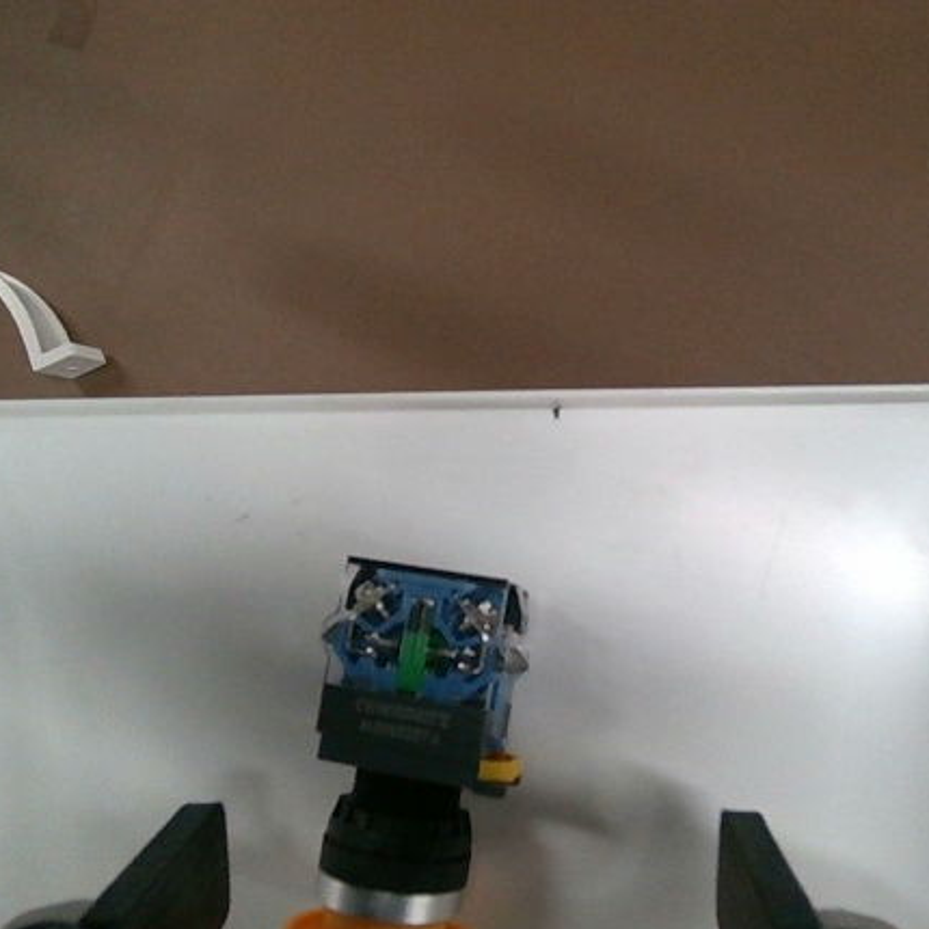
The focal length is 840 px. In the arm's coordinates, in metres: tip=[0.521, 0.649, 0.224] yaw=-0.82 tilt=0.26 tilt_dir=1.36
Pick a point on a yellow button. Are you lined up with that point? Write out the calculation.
Yellow button: at (413, 757)
Where the gripper would land: (501, 799)
Error right in the image ≈ -0.015 m
Error up in the image ≈ 0.012 m
Image right, in the arm's axes = (cos(yaw), sin(yaw)) = (cos(-0.82), sin(-0.82)) = (0.682, -0.731)
Image up, in the arm's axes = (-sin(yaw), cos(yaw)) = (0.731, 0.682)
Move = error right × image right + error up × image up = -0.015 × (0.682, -0.731) + 0.012 × (0.731, 0.682) = (-0.001, 0.019) m
Target = tip + move = (0.521, 0.649) + (-0.001, 0.019) = (0.520, 0.668) m
Distance to move = √((-0.001)² + 0.019²) = 0.019 m
Lined up (within 0.02 m)? 0.019 < 0.02, so yes
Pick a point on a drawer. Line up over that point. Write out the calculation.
Drawer: at (876, 651)
Where the gripper would land: (501, 799)
Error right in the image ≈ 0.082 m
Error up in the image ≈ 0.032 m
Image right, in the arm's axes = (cos(yaw), sin(yaw)) = (cos(-0.82), sin(-0.82)) = (0.682, -0.731)
Image up, in the arm's axes = (-sin(yaw), cos(yaw)) = (0.731, 0.682)
Move = error right × image right + error up × image up = 0.082 × (0.682, -0.731) + 0.032 × (0.731, 0.682) = (0.079, -0.038) m
Target = tip + move = (0.521, 0.649) + (0.079, -0.038) = (0.600, 0.611) m
Distance to move = √(0.079² + (-0.038)²) = 0.088 m
Lined up before the move (within 0.02 m)? 0.088 ≥ 0.02, so no
